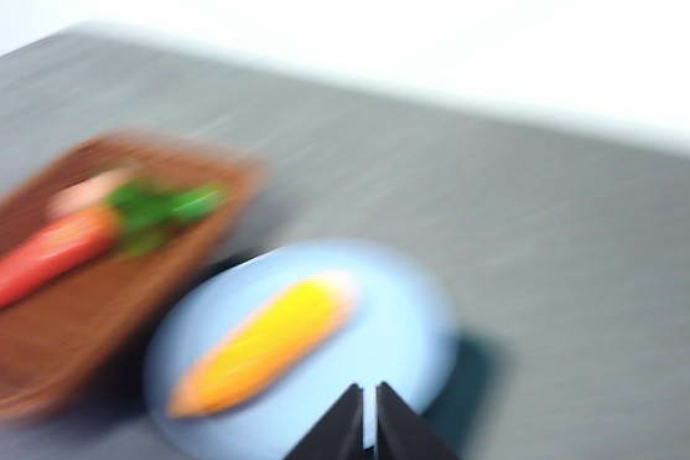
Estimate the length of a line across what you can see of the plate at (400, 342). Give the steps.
Actual span: about 24.9 cm
Opposite edges: (148, 407), (441, 295)
Span in pixels = sqrt((441 - 148)^2 + (407 - 295)^2) = 314 px
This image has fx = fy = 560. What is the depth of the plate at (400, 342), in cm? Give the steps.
Depth = focal length * actual span / span in pixels = 560 * 24.9 / 314 = 44.4 cm
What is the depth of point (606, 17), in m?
0.61
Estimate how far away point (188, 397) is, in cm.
37.0
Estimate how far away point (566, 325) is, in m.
0.46
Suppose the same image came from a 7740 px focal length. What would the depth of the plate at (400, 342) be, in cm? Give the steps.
Depth = focal length * actual span / span in pixels = 7740 * 24.9 / 314 = 613.8 cm
